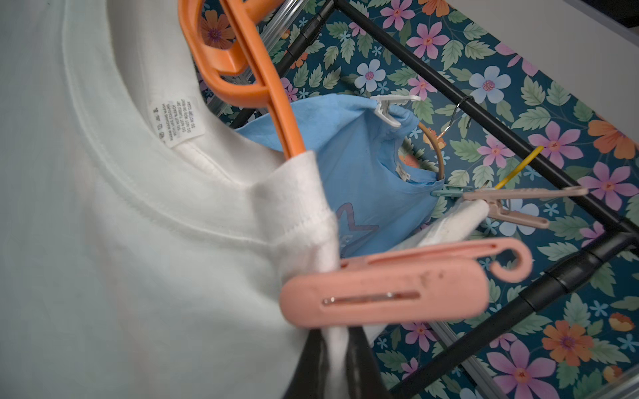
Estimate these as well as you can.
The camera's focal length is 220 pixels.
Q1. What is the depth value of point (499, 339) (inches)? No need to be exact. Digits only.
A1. 20

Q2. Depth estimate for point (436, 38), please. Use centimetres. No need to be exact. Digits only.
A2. 57

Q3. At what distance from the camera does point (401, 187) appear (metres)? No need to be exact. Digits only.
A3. 0.38

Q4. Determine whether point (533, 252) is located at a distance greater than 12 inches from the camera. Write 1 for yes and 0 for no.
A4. 1

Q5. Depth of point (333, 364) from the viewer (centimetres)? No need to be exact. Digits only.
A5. 7

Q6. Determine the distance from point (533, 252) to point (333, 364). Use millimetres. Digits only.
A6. 613

